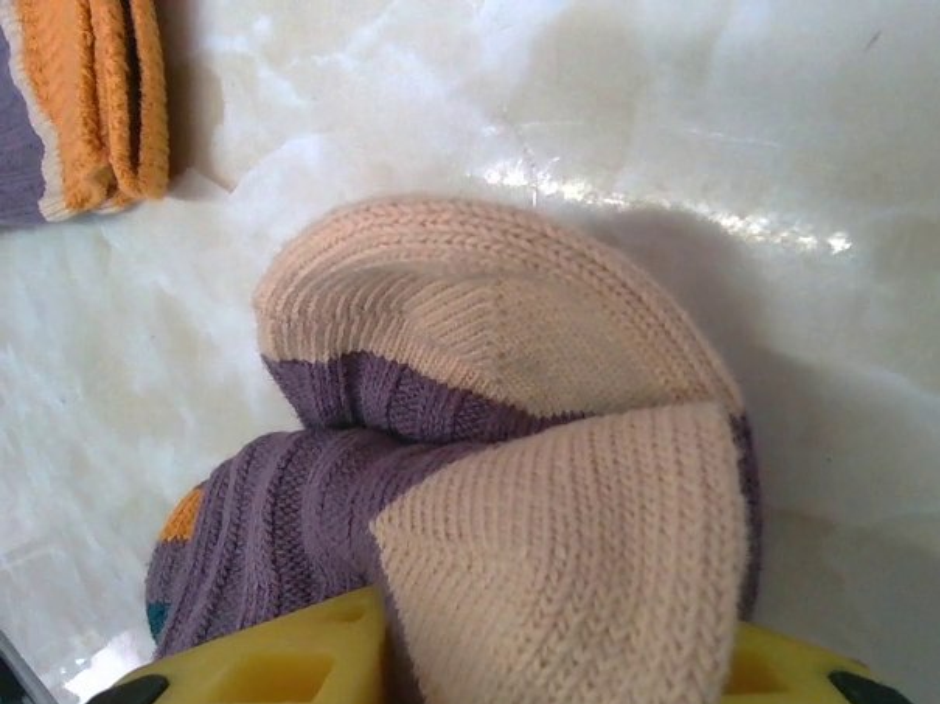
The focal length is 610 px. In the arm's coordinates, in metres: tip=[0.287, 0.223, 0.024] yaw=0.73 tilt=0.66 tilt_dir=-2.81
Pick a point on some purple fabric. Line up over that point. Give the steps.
Purple fabric: pixel (22, 185)
Where the gripper would land: (556, 564)
Error right in the image ≈ -0.163 m
Error up in the image ≈ 0.072 m
Image right, in the arm's axes = (cos(yaw), sin(yaw)) = (cos(0.73), sin(0.73)) = (0.745, 0.667)
Image up, in the arm's axes = (-sin(yaw), cos(yaw)) = (-0.667, 0.745)
Move = error right × image right + error up × image up = -0.163 × (0.745, 0.667) + 0.072 × (-0.667, 0.745) = (-0.169, -0.055) m
Target = tip + move = (0.287, 0.223) + (-0.169, -0.055) = (0.118, 0.168) m
Distance to move = √((-0.169)² + (-0.055)²) = 0.178 m
Lined up before moving (within 0.02 m)? 0.178 ≥ 0.02, so no
